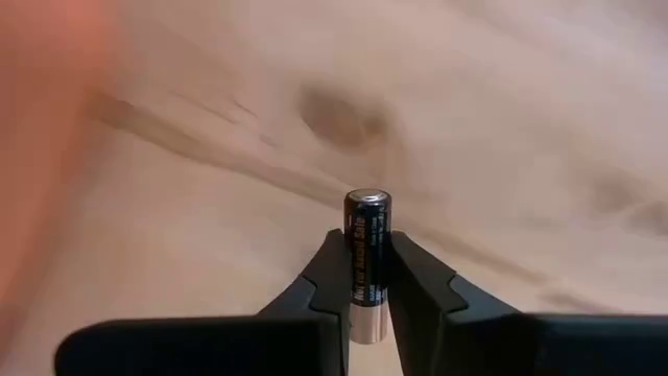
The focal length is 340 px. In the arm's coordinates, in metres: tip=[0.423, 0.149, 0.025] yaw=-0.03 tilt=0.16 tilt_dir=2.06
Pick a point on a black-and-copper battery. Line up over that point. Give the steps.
Black-and-copper battery: pixel (367, 204)
Where the gripper would land: (373, 245)
Error right in the picture: about -0.002 m
Error up in the picture: about 0.017 m
Picture right, in the arm's axes = (cos(yaw), sin(yaw)) = (cos(-0.03), sin(-0.03)) = (1.000, -0.030)
Picture up, in the arm's axes = (-sin(yaw), cos(yaw)) = (0.030, 1.000)
Move = error right * picture right + error up * picture up = -0.002 * (1.000, -0.030) + 0.017 * (0.030, 1.000) = (-0.001, 0.017) m
Goal = tip + move = (0.423, 0.149) + (-0.001, 0.017) = (0.422, 0.166) m
Distance to move = sqrt((-0.001)^2 + 0.017^2) = 0.017 m
Lined up before moving (within 0.02 m)? 0.017 < 0.02, so yes
